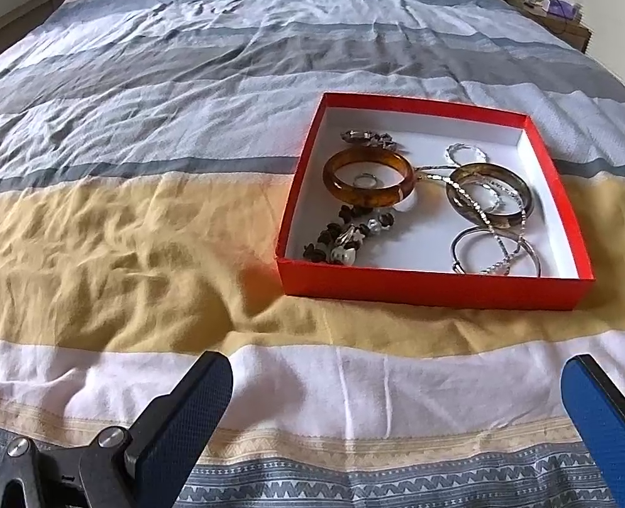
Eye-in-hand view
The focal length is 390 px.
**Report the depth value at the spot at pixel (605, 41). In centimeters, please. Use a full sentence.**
The spot at pixel (605, 41) lies at roughly 114 centimeters from the camera.

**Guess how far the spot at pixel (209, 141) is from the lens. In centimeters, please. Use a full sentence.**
The spot at pixel (209, 141) has a depth from the camera of 36 centimeters.

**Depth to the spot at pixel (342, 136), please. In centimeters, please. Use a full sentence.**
From the lens, the spot at pixel (342, 136) is about 34 centimeters away.

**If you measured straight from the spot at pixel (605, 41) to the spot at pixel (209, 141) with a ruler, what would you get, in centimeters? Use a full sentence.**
As the crow flies, the spot at pixel (605, 41) to the spot at pixel (209, 141) is 175 centimeters.

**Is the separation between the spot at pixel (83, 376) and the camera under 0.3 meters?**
Yes.

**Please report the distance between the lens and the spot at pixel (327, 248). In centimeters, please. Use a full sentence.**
In camera coordinates, the spot at pixel (327, 248) has a depth of 27 centimeters.

